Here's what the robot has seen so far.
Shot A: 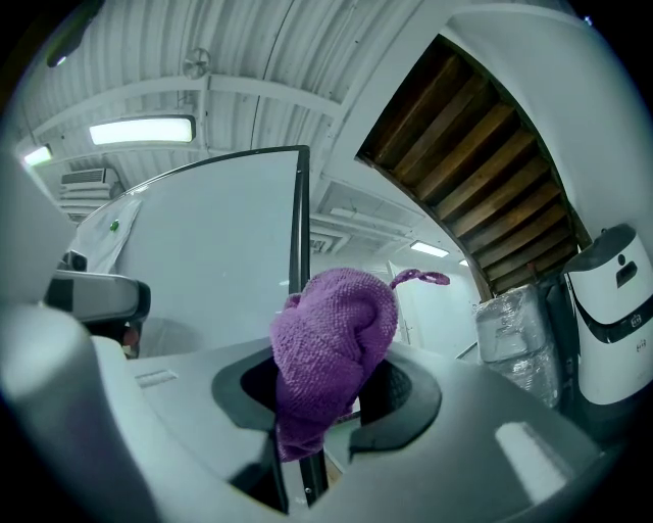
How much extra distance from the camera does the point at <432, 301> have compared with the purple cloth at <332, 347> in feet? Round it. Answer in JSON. {"value_ft": 9}
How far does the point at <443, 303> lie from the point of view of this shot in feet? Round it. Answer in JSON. {"value_ft": 10}
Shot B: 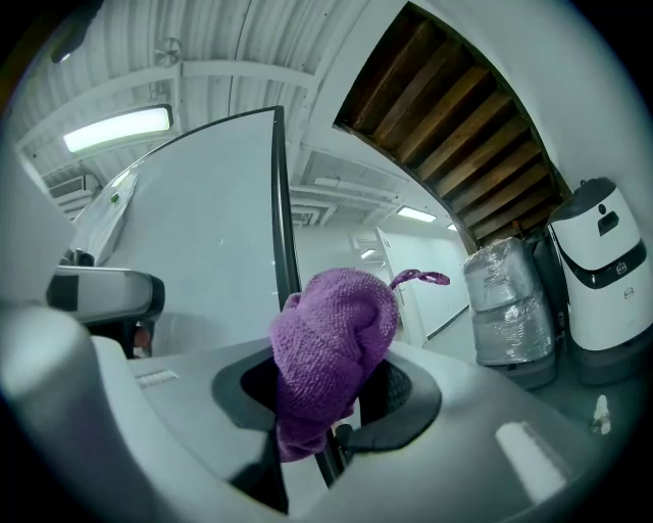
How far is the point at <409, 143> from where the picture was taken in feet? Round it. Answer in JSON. {"value_ft": 4}
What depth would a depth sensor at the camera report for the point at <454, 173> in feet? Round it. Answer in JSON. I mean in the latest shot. {"value_ft": 4}
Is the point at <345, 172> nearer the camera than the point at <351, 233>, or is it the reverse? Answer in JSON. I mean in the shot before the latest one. {"value": "point at <345, 172>"}
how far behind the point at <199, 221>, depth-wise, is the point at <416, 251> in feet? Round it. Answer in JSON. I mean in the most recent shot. {"value_ft": 10}
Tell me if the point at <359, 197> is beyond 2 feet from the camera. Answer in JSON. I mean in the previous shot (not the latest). {"value": true}
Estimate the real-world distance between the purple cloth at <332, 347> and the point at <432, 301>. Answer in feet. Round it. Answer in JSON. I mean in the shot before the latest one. {"value_ft": 12}
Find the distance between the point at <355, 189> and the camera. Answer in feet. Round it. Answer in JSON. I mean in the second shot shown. {"value_ft": 6}
